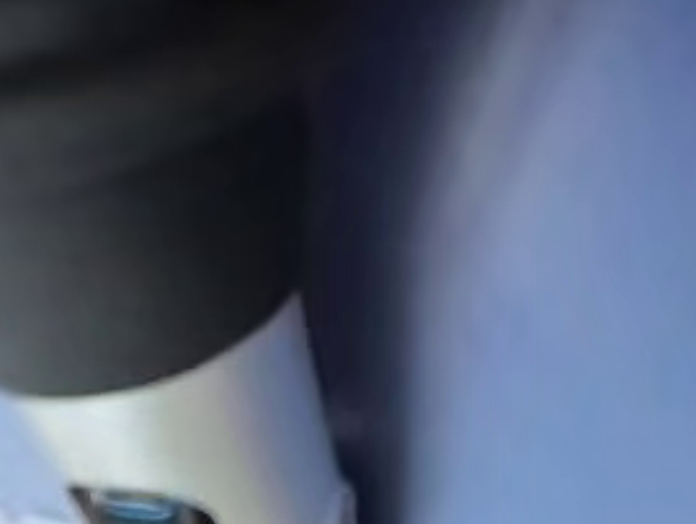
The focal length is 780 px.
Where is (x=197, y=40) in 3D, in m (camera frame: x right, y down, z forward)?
(-0.013, -0.019, 0.065)

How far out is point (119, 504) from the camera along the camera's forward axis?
9.5 cm

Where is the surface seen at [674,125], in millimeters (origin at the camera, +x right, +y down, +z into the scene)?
(34, -14, 80)

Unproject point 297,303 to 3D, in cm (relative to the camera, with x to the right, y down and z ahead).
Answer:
(-0.5, 0.4, 7.7)

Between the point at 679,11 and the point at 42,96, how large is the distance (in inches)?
2.32

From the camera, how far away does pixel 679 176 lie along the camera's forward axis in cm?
8.2

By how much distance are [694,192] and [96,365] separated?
0.066 meters

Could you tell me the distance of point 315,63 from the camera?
0.072 m

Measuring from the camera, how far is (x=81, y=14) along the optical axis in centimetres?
6.2

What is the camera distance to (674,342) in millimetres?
89

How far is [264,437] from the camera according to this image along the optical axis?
0.092 metres

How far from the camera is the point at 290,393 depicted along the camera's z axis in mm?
91

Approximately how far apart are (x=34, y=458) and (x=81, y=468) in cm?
4.4

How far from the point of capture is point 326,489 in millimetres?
100

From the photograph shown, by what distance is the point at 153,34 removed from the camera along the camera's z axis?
0.064 meters

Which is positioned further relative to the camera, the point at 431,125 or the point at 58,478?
the point at 58,478
